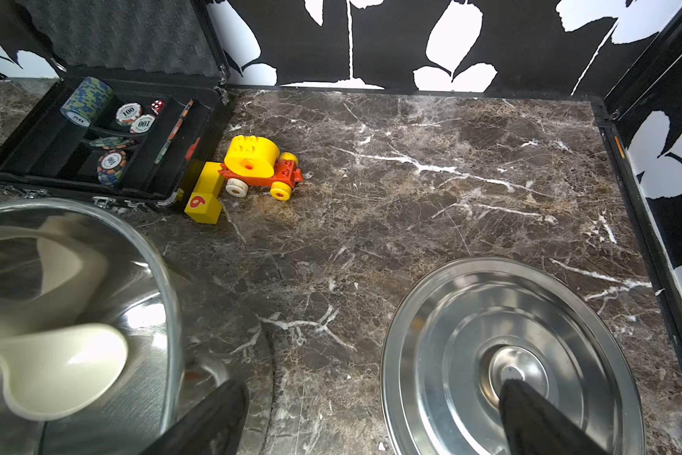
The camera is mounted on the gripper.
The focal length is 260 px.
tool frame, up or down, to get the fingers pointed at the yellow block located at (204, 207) down
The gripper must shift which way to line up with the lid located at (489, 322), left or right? right
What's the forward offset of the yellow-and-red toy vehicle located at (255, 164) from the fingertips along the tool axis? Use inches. 10.9
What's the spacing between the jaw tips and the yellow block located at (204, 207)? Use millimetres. 342
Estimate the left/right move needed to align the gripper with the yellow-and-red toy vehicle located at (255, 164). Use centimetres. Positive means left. +15.0
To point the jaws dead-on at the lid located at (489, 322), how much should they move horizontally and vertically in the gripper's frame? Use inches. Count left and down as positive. (-5.1, +4.6)
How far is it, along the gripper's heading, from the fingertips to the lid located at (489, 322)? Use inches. 6.3
